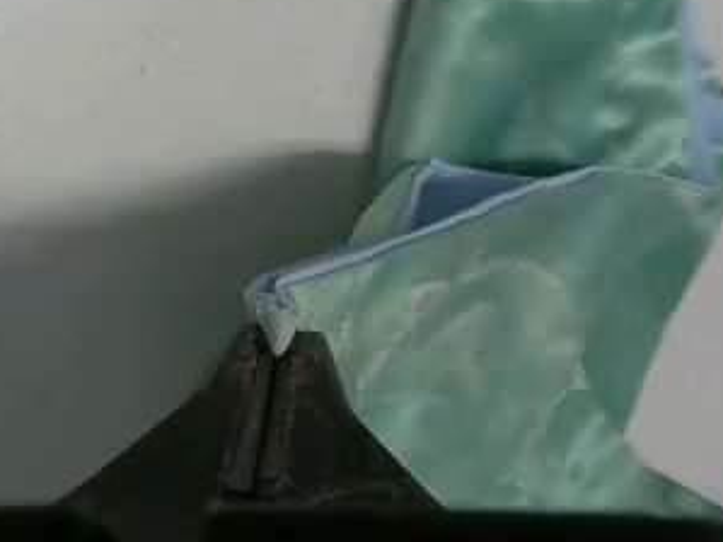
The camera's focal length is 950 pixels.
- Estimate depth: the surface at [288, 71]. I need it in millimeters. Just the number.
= 230
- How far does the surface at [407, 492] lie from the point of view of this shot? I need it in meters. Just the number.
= 0.08
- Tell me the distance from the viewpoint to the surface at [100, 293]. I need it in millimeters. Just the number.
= 210
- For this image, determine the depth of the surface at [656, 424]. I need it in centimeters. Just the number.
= 43
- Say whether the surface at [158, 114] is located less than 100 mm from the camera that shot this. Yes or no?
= no
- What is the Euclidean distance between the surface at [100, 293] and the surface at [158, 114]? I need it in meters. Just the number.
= 0.04
